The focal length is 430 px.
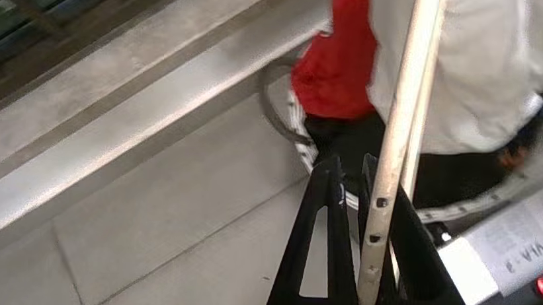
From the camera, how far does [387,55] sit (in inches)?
17.48

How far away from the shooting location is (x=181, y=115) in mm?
988

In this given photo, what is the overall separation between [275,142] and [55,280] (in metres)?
0.610

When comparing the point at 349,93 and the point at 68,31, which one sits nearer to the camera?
the point at 349,93

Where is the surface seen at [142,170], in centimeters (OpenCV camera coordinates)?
(-30.7, 4.5, 105.9)

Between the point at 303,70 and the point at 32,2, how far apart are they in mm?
438

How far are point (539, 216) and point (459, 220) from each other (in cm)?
11.2

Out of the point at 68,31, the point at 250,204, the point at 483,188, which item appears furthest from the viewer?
the point at 250,204

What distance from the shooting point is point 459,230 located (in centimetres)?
63.2

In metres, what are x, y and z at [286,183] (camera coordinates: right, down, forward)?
(0.033, 0.069, 0.961)

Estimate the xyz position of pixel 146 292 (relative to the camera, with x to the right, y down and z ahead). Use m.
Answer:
(-0.280, 0.316, 0.969)

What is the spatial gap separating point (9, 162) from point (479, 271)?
32.70 inches

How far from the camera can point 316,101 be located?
643 mm

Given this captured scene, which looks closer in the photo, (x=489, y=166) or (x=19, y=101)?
(x=489, y=166)

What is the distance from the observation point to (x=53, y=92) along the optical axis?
0.826 metres

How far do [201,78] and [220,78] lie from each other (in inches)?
1.90

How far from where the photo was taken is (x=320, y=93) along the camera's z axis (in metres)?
0.640

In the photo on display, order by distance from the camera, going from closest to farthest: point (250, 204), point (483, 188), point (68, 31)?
point (483, 188), point (68, 31), point (250, 204)

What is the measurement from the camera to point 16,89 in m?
0.815

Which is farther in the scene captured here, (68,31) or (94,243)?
(94,243)

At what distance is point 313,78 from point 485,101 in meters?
0.297

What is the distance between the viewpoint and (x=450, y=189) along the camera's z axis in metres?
0.576

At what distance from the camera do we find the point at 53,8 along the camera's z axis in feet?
2.510
